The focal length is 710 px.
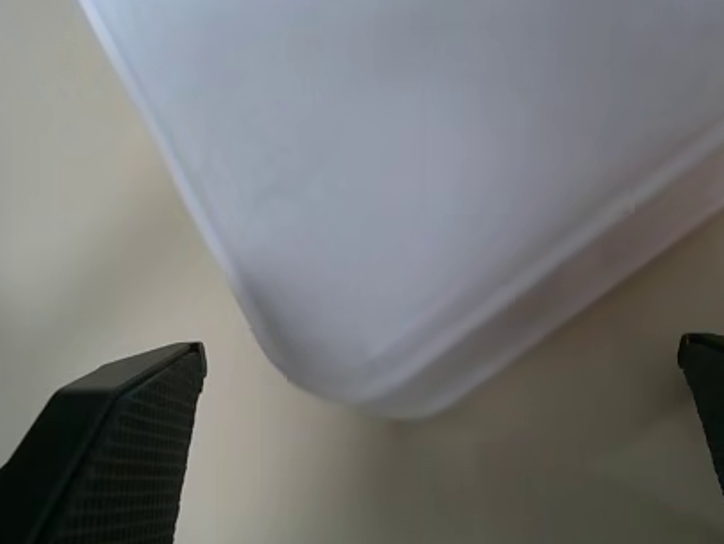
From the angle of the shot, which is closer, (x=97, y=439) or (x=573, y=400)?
(x=97, y=439)

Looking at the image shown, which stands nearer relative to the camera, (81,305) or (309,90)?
(309,90)

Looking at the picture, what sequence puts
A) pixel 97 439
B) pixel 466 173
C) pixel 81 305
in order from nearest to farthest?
1. pixel 97 439
2. pixel 466 173
3. pixel 81 305

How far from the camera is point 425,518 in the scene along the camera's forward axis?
10.7 centimetres

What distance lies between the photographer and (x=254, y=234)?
0.105 metres

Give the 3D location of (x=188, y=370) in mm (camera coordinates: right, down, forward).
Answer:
(-23, 13, 92)

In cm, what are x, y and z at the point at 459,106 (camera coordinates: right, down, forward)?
(1.4, -2.3, 9.8)

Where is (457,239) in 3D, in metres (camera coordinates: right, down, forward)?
(0.012, -0.004, 0.091)

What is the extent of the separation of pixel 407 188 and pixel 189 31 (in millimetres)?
55

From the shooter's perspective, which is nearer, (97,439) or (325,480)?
(97,439)

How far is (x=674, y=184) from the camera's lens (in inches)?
3.47

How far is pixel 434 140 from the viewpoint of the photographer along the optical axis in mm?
97

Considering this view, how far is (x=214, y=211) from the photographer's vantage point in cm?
10.9

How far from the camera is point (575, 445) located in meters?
0.101

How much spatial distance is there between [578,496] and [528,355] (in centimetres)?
2.2

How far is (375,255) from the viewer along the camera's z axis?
0.095 metres

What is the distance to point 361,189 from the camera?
0.327ft

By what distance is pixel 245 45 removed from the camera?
119 millimetres

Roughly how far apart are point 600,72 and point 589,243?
0.074ft

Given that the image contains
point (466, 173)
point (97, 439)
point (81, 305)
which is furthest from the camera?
point (81, 305)

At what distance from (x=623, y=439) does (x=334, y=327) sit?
44 millimetres

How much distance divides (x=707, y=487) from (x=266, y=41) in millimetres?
94
